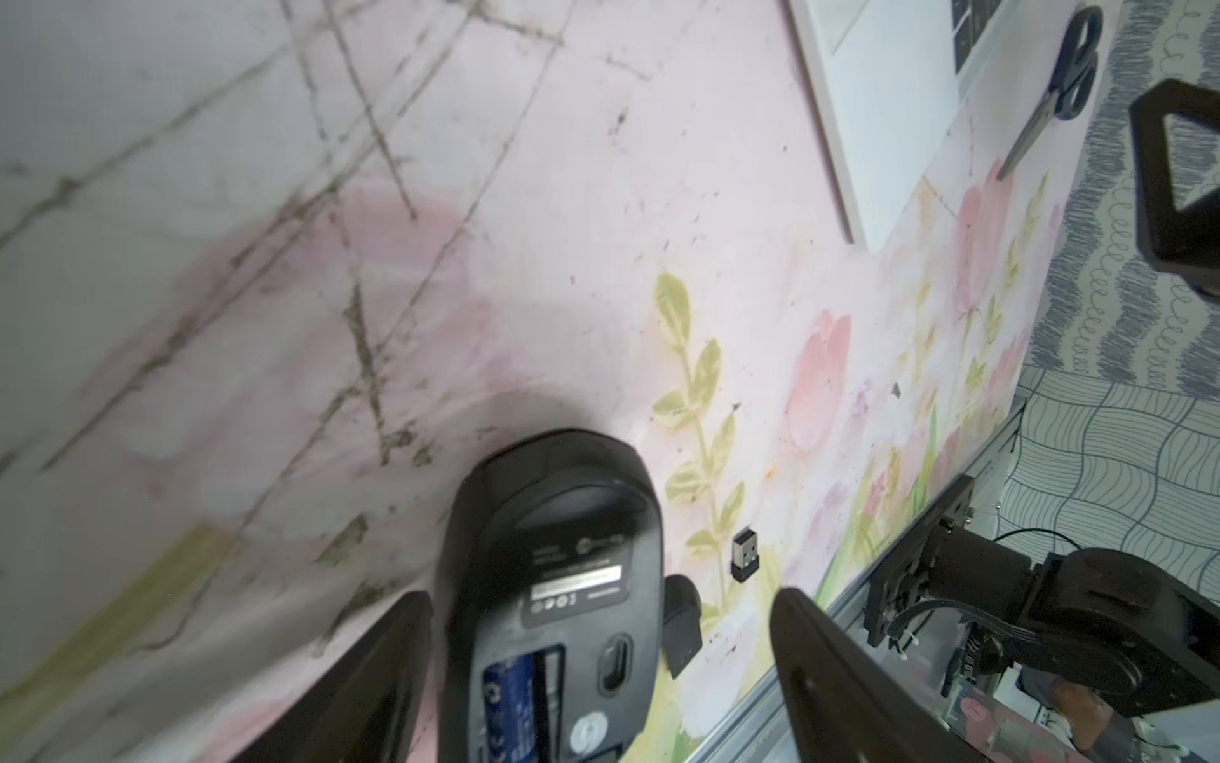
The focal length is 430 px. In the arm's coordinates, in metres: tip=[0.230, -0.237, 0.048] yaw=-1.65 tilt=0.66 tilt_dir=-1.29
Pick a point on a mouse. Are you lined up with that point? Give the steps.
Mouse: at (560, 595)
Going straight down, the gripper lands at: (587, 598)
Offset right in the picture ≈ -0.007 m
Offset up in the picture ≈ 0.003 m
Picture right, in the arm's axes = (cos(yaw), sin(yaw)) = (cos(-1.65), sin(-1.65)) = (-0.079, -0.997)
Picture up, in the arm's axes = (-sin(yaw), cos(yaw)) = (0.997, -0.079)
Move = offset right × picture right + offset up × picture up = -0.007 × (-0.079, -0.997) + 0.003 × (0.997, -0.079) = (0.004, 0.007) m
Target = tip + move = (0.230, -0.237) + (0.004, 0.007) = (0.234, -0.230) m
Length of the move = √(0.004² + 0.007²) = 0.008 m
Lined up (within 0.02 m)? 0.008 < 0.02, so yes
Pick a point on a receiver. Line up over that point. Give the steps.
Receiver: at (745, 553)
Going straight down, the gripper lands at: (587, 598)
Offset right in the picture ≈ 0.106 m
Offset up in the picture ≈ -0.052 m, ignoring height (the point only appears above the landing spot because of the viewpoint)
Picture right, in the arm's axes = (cos(yaw), sin(yaw)) = (cos(-1.65), sin(-1.65)) = (-0.079, -0.997)
Picture up, in the arm's axes = (-sin(yaw), cos(yaw)) = (0.997, -0.079)
Move = offset right × picture right + offset up × picture up = 0.106 × (-0.079, -0.997) + (-0.052) × (0.997, -0.079) = (-0.060, -0.102) m
Target = tip + move = (0.230, -0.237) + (-0.060, -0.102) = (0.170, -0.339) m
Length of the move = √((-0.060)² + (-0.102)²) = 0.118 m
Lined up before the move (within 0.02 m)? 0.118 ≥ 0.02, so no
